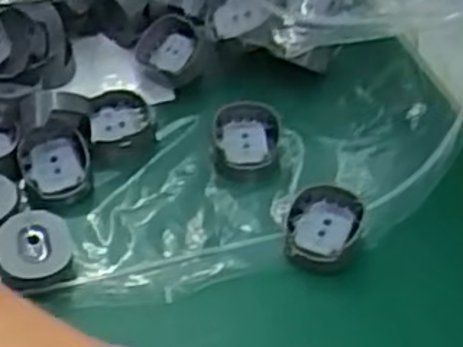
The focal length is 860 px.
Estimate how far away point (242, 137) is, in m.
0.314
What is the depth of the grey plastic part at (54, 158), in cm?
31.4
